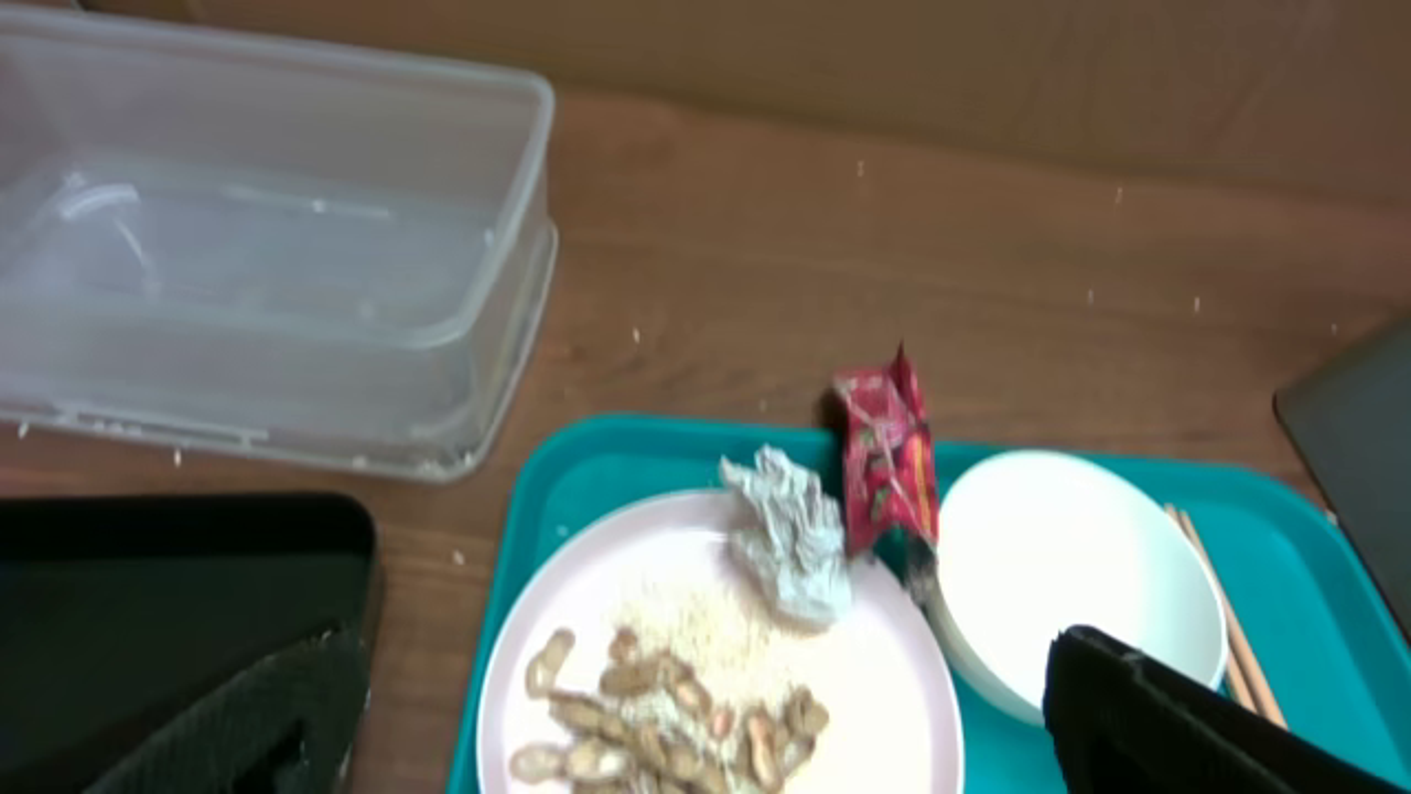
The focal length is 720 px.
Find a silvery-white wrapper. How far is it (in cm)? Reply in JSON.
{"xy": [785, 548], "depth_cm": 29.4}
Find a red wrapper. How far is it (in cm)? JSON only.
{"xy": [889, 466], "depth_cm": 29.6}
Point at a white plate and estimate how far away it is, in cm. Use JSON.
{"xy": [874, 671], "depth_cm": 29.9}
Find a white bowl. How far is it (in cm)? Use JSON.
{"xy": [1065, 552], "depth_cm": 31.5}
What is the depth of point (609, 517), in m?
0.317
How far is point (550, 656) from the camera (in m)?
0.291
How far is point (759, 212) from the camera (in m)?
0.484
